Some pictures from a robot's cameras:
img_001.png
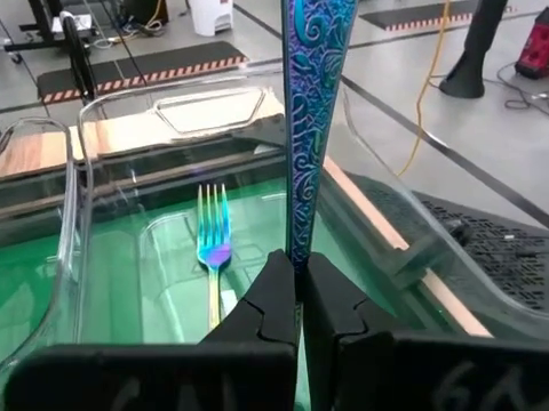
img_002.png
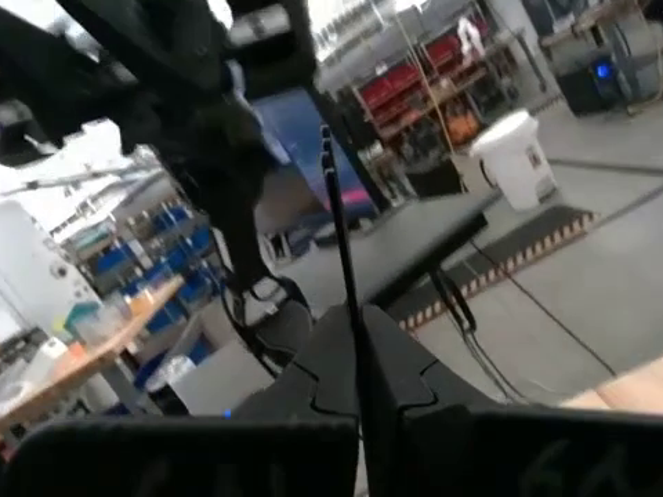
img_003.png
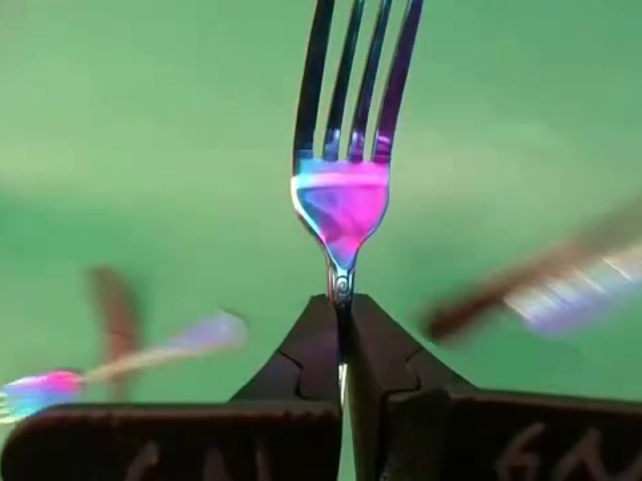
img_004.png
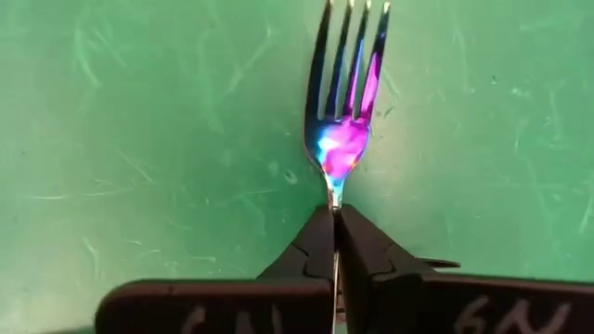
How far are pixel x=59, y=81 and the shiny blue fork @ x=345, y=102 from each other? Close to 9.6cm.
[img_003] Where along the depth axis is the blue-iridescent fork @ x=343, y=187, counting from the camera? 11.0cm, roughly.
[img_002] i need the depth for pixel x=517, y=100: Close to 508.8cm.
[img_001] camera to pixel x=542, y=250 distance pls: Looks like 63.6cm.
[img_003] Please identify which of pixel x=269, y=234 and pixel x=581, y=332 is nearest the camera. pixel x=581, y=332
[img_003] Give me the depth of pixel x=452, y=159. 21.2cm from the camera.
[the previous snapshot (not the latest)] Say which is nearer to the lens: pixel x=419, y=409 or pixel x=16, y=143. Pixel x=419, y=409, by the look of it.
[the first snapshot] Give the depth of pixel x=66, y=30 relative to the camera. It's about 100.0cm away.
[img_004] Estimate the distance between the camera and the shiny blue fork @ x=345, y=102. Roughly 10.2cm from the viewpoint.
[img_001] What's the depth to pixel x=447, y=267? About 23.9cm.
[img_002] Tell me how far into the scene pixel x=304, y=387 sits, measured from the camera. 6.6cm from the camera.
